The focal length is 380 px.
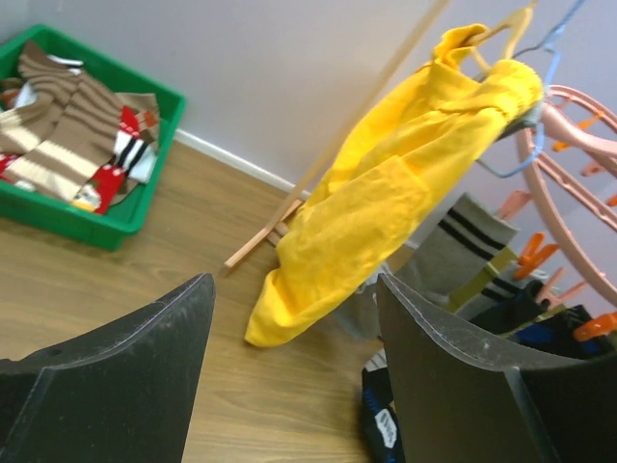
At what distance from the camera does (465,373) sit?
6.6cm

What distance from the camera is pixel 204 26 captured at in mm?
636

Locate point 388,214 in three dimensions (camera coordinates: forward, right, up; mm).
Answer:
(360, 73, 20)

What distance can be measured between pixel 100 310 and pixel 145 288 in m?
0.06

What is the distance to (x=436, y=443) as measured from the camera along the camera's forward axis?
8.3cm

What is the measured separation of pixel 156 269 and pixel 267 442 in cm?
25.8

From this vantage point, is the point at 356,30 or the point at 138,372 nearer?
the point at 138,372

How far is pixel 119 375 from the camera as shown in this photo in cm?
7.8

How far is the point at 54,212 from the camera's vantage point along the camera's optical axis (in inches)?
16.67

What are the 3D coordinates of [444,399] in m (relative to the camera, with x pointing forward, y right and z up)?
(0.077, 0.027, -0.033)

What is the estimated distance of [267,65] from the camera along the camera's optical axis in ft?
2.25

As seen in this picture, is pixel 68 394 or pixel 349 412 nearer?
pixel 68 394

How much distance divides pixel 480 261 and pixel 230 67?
0.54m

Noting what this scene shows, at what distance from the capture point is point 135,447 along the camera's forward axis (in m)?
0.08

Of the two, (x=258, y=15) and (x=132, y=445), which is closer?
(x=132, y=445)

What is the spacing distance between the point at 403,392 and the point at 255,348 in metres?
0.42

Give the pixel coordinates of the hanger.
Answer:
(569,184)

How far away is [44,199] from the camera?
41.0 centimetres
